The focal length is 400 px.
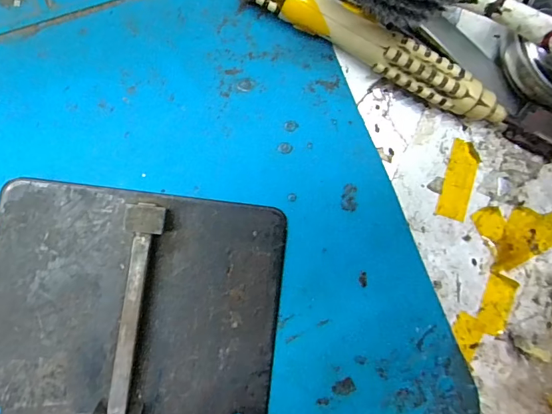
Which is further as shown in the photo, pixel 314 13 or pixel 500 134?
pixel 500 134

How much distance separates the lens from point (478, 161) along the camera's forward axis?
0.132 meters

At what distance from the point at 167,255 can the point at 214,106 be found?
0.150 feet

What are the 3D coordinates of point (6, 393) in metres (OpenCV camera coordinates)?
(-0.070, 0.048, 0.105)

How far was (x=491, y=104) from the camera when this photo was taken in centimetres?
12.1

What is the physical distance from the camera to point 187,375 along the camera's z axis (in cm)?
11.4

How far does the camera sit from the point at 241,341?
4.61 inches

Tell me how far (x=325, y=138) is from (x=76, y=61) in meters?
0.077

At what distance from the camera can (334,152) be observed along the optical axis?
0.402 ft

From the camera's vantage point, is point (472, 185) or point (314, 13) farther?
point (472, 185)

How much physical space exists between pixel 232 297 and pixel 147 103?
0.203 ft

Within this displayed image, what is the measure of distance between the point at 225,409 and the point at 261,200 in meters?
0.059

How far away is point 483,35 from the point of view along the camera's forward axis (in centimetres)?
13.4

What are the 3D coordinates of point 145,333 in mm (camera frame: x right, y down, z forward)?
(-36, 34, 112)

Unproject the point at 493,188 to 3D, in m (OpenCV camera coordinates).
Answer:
(0.071, -0.007, 0.134)

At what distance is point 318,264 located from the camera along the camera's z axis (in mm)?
123

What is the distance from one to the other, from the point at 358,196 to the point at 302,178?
0.018m

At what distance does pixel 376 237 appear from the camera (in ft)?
0.410

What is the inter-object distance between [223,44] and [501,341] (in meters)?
0.126

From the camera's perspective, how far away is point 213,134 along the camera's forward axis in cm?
11.7
